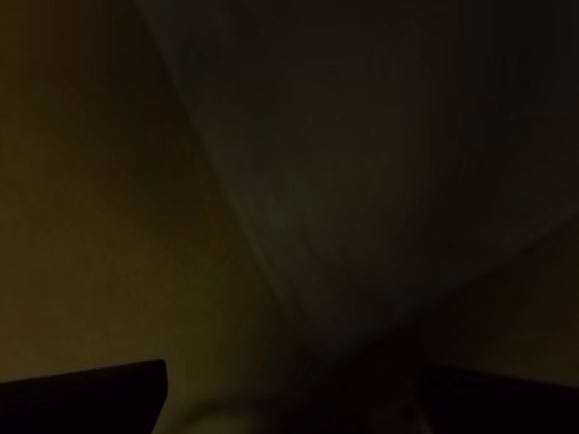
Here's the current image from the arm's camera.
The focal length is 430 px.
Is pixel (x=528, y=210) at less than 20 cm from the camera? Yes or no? yes
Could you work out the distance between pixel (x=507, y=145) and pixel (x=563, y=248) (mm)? 56 mm
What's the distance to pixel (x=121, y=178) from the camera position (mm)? 137 mm
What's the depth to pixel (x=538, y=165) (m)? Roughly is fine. 0.15 m
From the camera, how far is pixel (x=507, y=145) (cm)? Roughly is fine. 15 cm
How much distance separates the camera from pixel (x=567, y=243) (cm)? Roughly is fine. 16 cm
